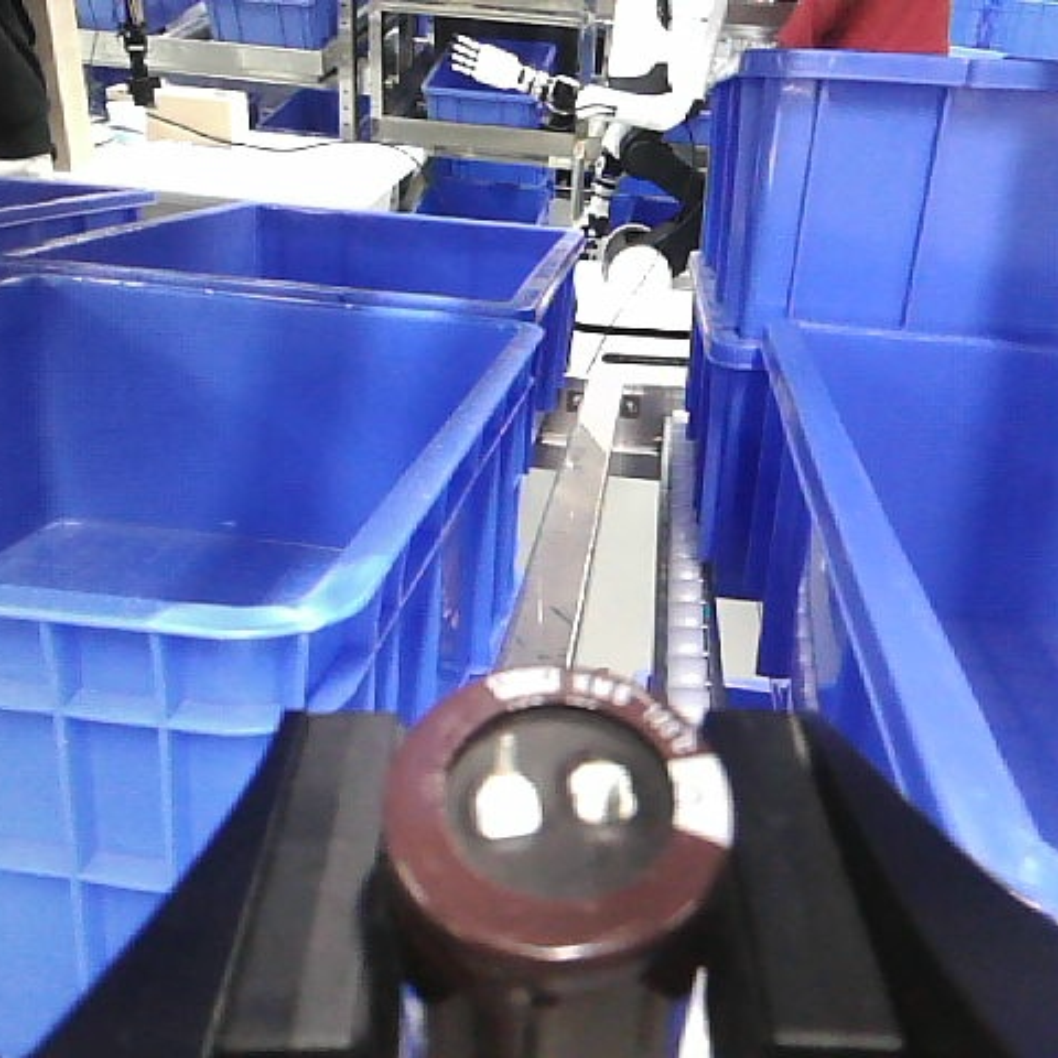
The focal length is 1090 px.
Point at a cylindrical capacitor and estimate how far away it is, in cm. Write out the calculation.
Position in the image: (560, 821)
Endpoints: (391, 862), (724, 862)
Span in the image = 724 − 391 = 333 px
Actual span ≈ 2.5 cm
Depth = focal length × actual span / span in the image = 1090 × 2.5 / 333 = 8.2 cm
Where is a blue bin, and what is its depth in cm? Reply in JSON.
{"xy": [155, 519], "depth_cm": 68.7}
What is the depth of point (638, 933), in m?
0.076
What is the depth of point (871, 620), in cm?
26.9
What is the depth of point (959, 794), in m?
0.199
